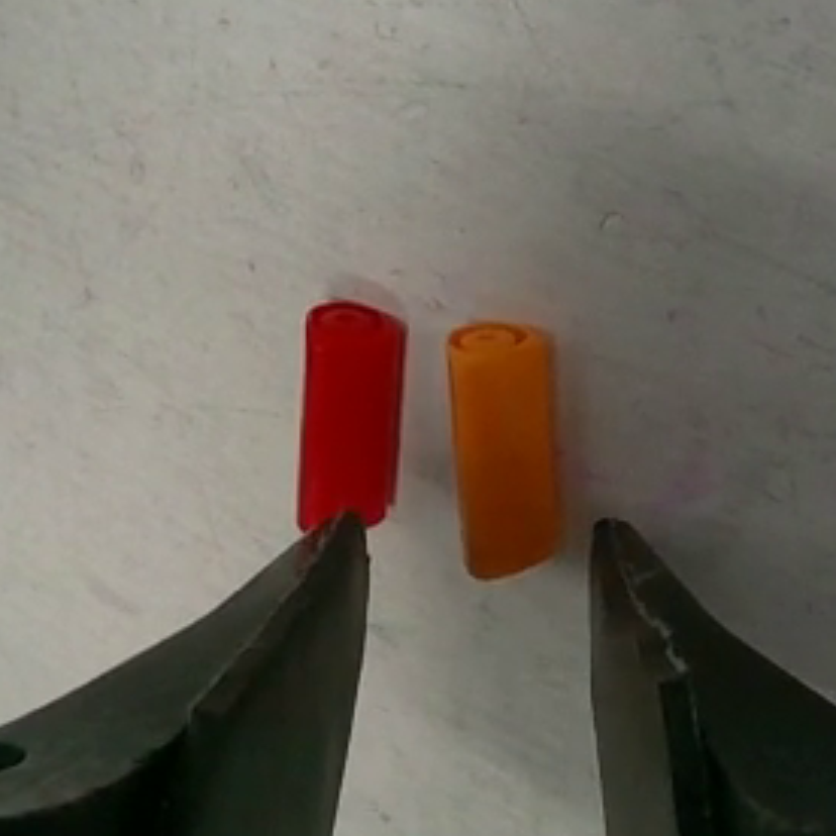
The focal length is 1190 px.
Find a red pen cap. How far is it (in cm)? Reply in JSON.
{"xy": [352, 343], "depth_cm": 15.0}
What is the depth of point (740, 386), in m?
0.134
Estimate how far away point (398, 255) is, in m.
0.149
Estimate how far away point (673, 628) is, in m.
0.106
